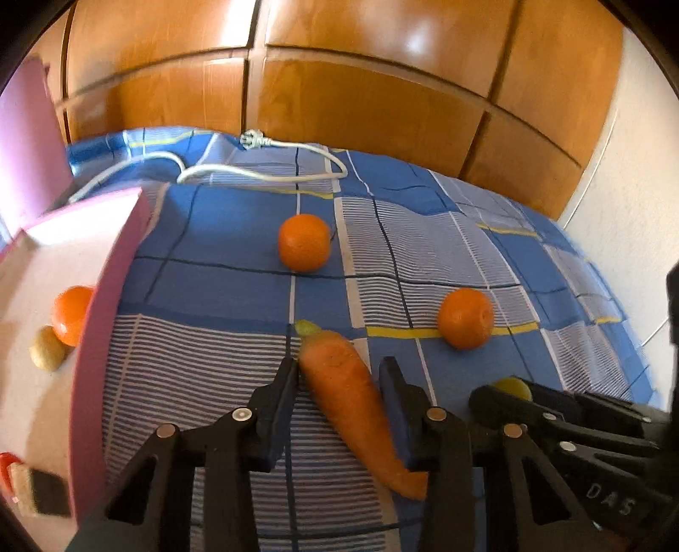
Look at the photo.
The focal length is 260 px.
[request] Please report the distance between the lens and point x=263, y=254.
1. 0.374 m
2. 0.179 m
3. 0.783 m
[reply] 2.
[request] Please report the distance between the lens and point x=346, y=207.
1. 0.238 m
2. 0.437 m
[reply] 1.
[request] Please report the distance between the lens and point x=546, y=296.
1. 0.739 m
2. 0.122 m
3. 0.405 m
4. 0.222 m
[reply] 4.
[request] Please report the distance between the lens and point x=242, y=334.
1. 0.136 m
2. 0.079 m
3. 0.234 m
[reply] 1.
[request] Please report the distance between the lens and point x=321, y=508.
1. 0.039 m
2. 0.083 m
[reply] 2.
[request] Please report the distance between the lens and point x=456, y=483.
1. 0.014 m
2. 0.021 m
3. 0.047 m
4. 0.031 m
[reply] 3.
